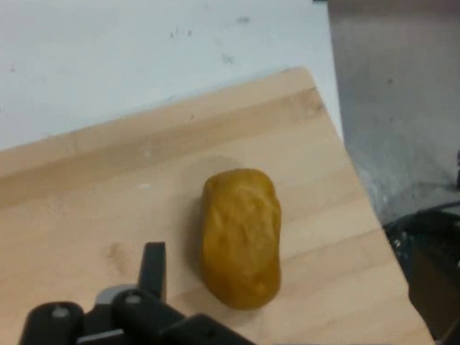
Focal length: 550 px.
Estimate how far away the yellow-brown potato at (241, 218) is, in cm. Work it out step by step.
Actual span ≈ 8.8 cm
Endpoints: (240, 308), (242, 169)
Span in pixels = sqrt((242 - 240)^2 + (308 - 169)^2) = 139 px
Depth = focal length * actual span / span in pixels = 550 * 8.8 / 139 = 34.8 cm
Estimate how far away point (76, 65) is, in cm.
44.1
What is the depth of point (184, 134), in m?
0.411
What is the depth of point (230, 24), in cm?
46.6
